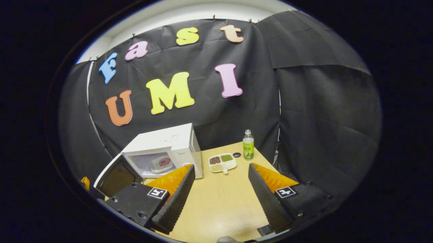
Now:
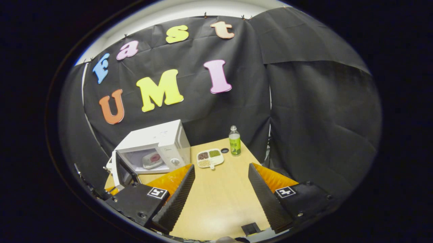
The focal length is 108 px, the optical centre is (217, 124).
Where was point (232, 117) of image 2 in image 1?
[243, 121]
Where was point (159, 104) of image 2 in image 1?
[170, 107]
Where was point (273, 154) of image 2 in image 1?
[281, 158]
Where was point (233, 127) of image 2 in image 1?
[247, 131]
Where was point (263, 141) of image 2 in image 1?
[273, 146]
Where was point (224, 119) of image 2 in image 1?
[235, 124]
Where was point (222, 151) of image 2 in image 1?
[234, 155]
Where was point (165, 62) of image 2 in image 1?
[176, 64]
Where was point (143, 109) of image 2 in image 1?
[152, 111]
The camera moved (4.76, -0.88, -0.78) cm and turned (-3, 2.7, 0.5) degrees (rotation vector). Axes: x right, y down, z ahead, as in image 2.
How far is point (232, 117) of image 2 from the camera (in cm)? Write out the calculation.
In image 1: (243, 121)
Lens distortion: small
Corrected for the turn = (243, 121) rotated by (3, -2.7, -0.5) degrees = (238, 115)
Disparity in x = 238 − 232 = 6 px, too small to triangulate
Depth ≈ 91.2 cm
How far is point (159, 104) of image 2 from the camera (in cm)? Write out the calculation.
In image 1: (170, 107)
Lens distortion: too large to triangulate
Depth ≈ 75.5 cm
